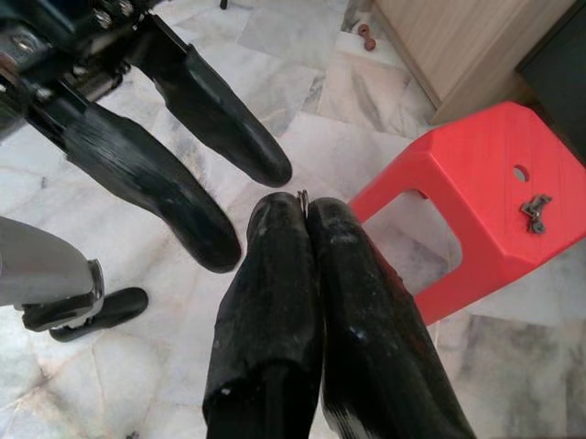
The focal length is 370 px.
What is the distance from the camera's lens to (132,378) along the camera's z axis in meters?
0.766

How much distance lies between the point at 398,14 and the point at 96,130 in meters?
1.367

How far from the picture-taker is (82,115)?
0.113 metres

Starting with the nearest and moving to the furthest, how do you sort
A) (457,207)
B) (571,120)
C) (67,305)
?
(67,305)
(457,207)
(571,120)

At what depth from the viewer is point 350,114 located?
3.888 feet

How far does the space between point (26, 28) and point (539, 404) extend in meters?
1.183

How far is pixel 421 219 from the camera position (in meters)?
1.056

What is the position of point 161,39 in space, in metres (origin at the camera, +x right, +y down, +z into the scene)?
(-0.050, -0.069, 0.143)

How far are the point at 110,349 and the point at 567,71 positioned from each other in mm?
1293

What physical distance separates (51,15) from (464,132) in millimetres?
644

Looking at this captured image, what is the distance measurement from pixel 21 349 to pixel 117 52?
852 mm

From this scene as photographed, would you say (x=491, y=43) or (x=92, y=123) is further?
(x=491, y=43)

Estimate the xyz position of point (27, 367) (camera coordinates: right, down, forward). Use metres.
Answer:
(-0.529, 0.303, 0.742)

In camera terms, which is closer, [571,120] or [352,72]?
[571,120]

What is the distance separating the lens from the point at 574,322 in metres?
1.014

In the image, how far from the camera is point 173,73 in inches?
5.70

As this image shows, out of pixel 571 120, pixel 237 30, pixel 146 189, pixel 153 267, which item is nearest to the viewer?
pixel 146 189

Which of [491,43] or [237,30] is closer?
[491,43]

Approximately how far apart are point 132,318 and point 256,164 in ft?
2.536

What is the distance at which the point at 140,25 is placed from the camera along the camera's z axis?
0.137m

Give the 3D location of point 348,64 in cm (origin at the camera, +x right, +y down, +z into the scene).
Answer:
(19.9, -53.1, 128.3)

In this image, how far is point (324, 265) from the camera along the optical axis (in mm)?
67

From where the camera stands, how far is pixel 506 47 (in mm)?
974
